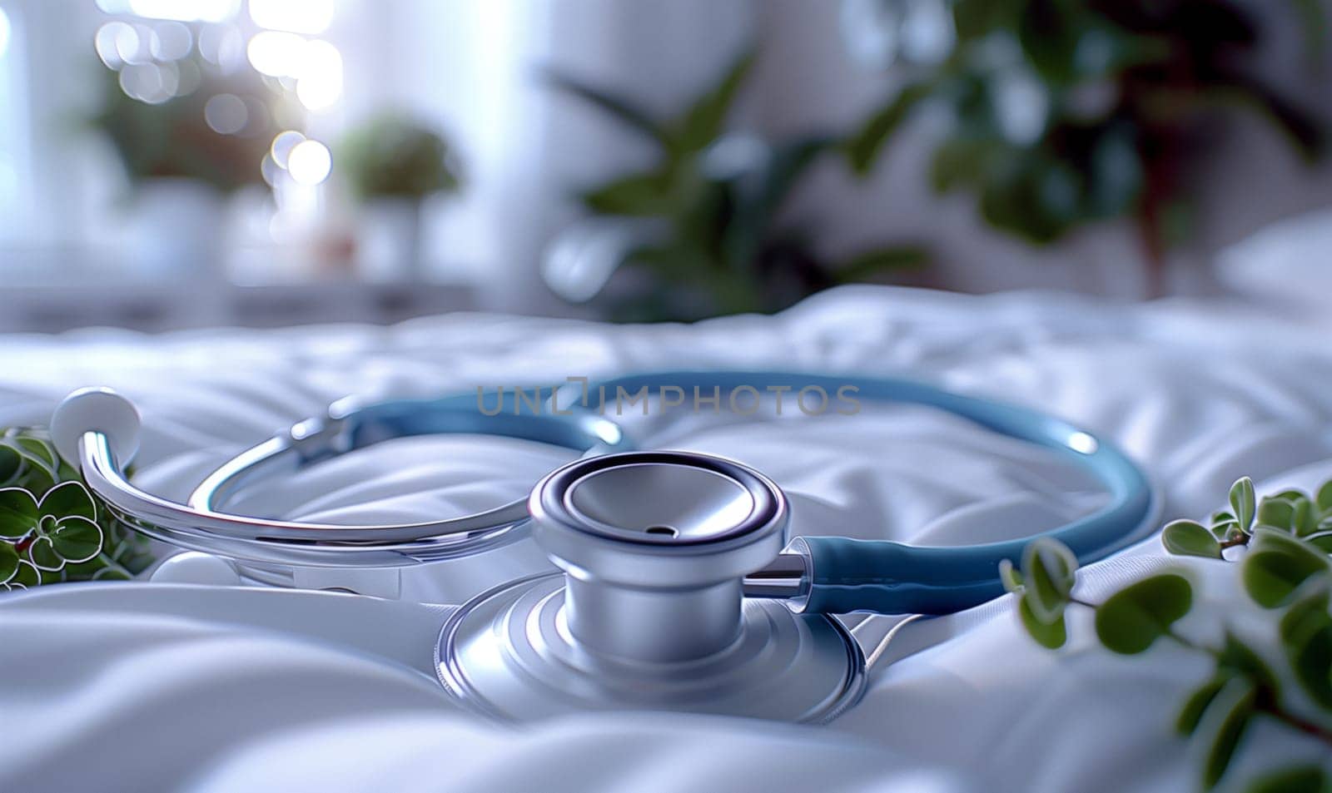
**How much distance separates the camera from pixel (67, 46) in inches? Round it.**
38 inches.

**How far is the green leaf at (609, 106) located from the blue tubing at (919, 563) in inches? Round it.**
34 inches.

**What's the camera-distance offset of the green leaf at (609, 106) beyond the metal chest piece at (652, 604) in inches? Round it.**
33 inches.

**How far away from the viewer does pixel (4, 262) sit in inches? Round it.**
39 inches.

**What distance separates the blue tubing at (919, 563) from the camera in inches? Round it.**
7 inches.

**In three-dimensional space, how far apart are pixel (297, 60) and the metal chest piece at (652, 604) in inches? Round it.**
40 inches.

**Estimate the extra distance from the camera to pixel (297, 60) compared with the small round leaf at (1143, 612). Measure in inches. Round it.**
37 inches.

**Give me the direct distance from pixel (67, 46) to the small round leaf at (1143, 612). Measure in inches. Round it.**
39 inches.

